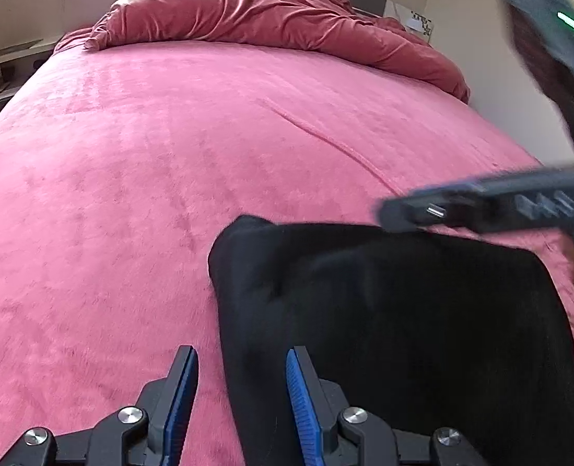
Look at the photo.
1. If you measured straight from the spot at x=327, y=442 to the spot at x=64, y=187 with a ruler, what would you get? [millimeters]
346 millimeters
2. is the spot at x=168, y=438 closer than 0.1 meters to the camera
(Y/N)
Y
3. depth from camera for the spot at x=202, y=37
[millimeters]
896 millimeters
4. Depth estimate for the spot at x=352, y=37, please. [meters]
1.073 meters
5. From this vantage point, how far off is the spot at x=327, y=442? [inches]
2.6 inches
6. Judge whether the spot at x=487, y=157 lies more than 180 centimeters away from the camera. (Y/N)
N
